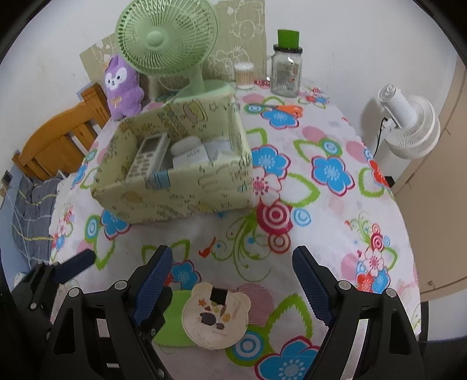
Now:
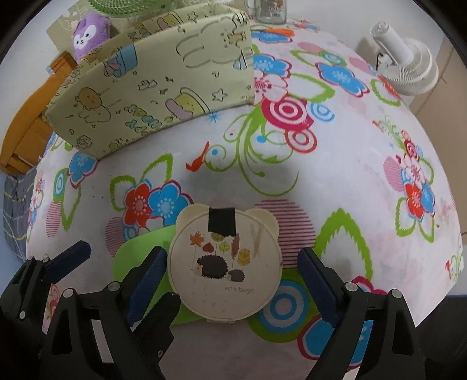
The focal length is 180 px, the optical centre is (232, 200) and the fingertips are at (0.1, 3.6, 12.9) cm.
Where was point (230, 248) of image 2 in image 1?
[220, 311]
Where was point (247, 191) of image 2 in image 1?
[235, 276]
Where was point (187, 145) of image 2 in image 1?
[200, 236]
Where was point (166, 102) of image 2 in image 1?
[188, 206]
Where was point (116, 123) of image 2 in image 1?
[150, 210]
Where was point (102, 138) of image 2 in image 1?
[138, 216]
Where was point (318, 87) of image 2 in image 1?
[307, 189]
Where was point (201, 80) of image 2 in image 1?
[214, 198]
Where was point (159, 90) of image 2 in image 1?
[184, 200]
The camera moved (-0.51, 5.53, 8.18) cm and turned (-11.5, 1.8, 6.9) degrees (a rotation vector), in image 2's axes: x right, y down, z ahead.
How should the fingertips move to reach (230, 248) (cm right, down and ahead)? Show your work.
Match in image 1: (220, 311)
Lens distortion: too large to triangulate
Depth by eye ≈ 10.8 cm
Right of the camera = (x − centre x) × depth / focal length = (230 − 232) × 10.8 / 180 = -0.1 cm
Down from the camera = (y − centre y) × depth / focal length = (248 − 200) × 10.8 / 180 = 2.9 cm
From the fingertips = (right, down, depth) − fingertips = (-0.1, 2.9, 10.8) − (0.1, 3.6, 12.9) = (-0.2, -0.7, -2.1) cm
Is that point where the fingertips would close? maybe
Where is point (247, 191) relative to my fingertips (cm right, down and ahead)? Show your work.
Match in image 1: (235, 276)
Lens distortion: too large to triangulate
Depth by eye ≈ 13.5 cm
Right of the camera = (x − centre x) × depth / focal length = (247 − 232) × 13.5 / 180 = 1.1 cm
Down from the camera = (y − centre y) × depth / focal length = (191 − 200) × 13.5 / 180 = -0.7 cm
From the fingertips = (right, down, depth) − fingertips = (1.1, -0.7, 13.5) − (0.1, 3.6, 12.9) = (1.0, -4.3, 0.6) cm
Is that point where the fingertips would close? no
